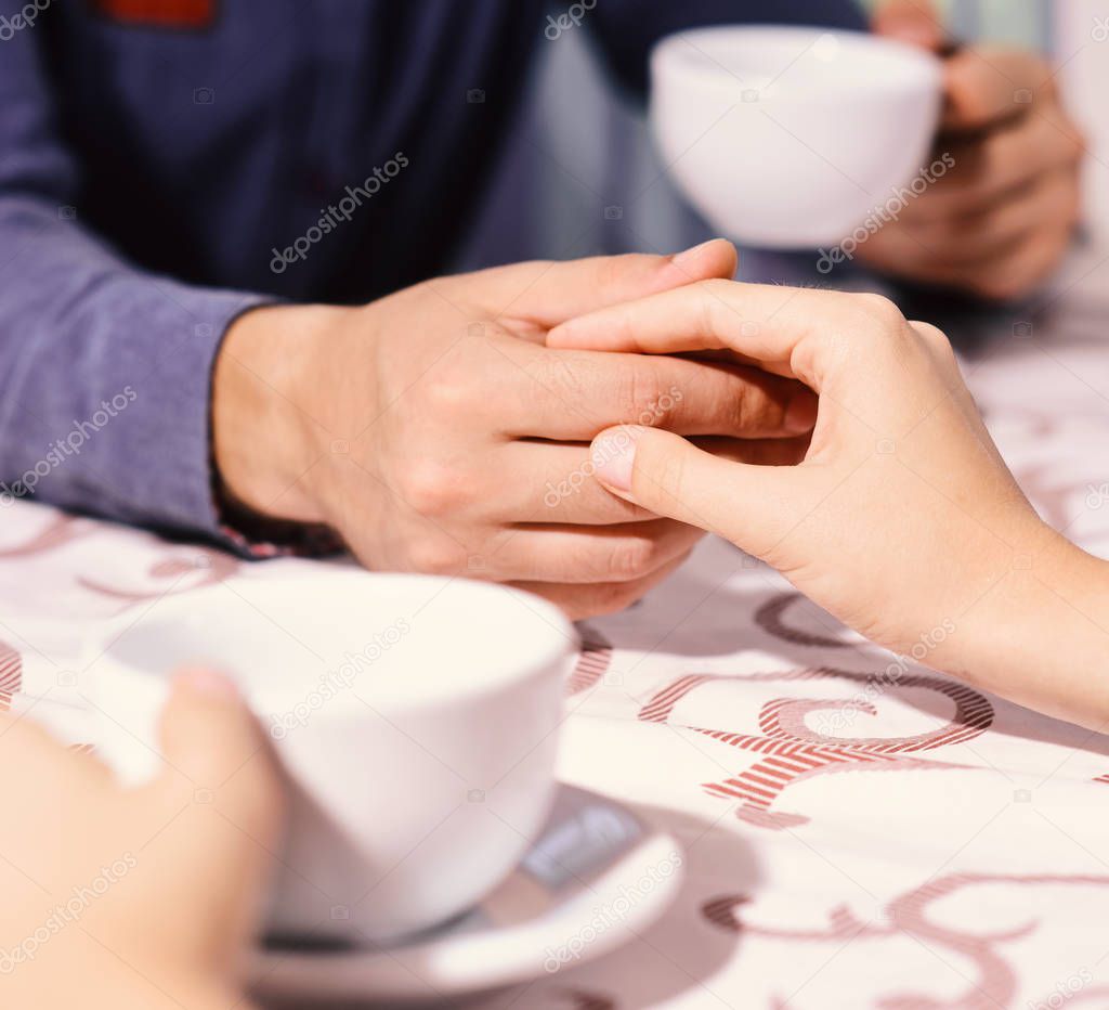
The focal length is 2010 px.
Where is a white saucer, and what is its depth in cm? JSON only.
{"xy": [513, 922], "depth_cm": 43.3}
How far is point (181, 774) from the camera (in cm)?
40.0
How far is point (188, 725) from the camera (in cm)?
40.4
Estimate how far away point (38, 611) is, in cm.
59.8
